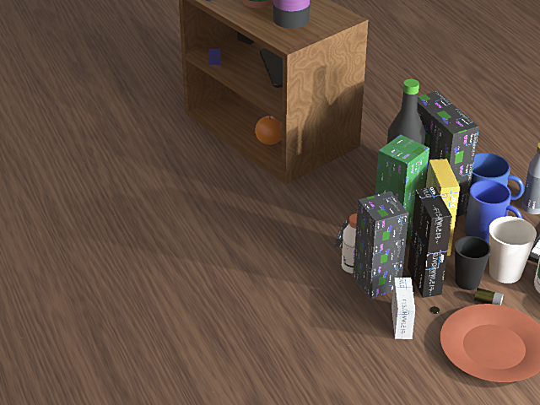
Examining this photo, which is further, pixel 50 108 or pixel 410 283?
pixel 50 108

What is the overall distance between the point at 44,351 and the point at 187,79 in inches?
31.81

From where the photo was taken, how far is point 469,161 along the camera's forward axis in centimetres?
219.5

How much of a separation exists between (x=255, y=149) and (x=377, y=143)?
0.28 metres

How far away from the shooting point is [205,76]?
8.357ft

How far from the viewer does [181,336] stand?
6.567ft

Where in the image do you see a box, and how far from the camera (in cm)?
(380, 243), 200.1 cm

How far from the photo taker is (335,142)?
240.8 centimetres

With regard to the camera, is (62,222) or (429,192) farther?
(62,222)

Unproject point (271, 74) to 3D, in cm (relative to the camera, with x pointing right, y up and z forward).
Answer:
(0.3, 28.2, 238.5)

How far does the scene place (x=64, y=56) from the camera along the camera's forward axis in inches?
109.85

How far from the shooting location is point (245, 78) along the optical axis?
238.9 centimetres

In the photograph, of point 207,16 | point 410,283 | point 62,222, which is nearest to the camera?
point 410,283

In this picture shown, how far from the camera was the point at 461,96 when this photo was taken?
2.65 metres

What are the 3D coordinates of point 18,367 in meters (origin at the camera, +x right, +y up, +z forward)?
(-0.451, -0.295, 1.940)

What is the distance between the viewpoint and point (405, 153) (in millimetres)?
2099

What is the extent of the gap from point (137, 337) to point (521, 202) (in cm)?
88.0

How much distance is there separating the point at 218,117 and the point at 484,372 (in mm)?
948
